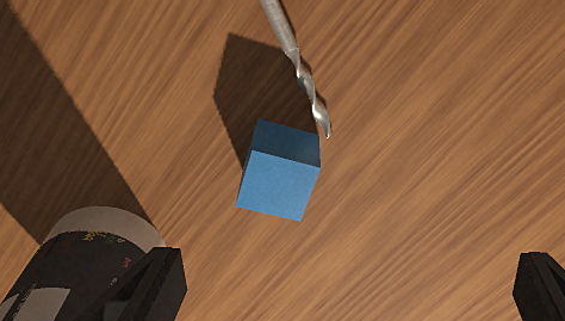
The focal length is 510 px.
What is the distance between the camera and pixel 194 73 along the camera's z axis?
0.184 m

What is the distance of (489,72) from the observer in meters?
0.178

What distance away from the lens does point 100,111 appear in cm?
19.4

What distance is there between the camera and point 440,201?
0.684 ft

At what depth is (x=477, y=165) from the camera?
0.653 feet

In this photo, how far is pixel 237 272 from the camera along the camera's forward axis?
0.232m

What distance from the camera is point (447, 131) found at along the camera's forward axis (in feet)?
0.629

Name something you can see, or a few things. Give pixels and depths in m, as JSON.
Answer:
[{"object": "bottle", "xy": [48, 298], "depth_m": 0.173}, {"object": "block", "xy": [279, 171], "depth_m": 0.176}]
